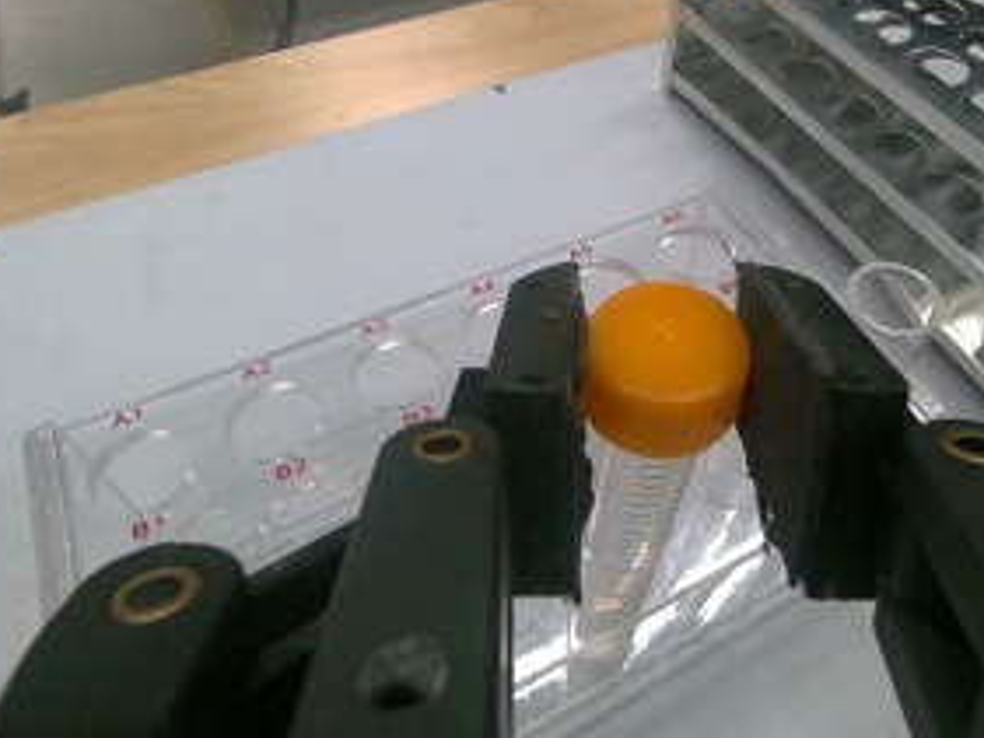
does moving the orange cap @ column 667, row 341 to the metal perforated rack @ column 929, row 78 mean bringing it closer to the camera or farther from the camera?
Farther

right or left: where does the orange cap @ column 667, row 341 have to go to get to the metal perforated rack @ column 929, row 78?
Right

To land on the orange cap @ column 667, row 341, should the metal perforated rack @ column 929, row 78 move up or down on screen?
Down

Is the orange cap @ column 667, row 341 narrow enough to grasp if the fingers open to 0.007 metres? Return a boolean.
False

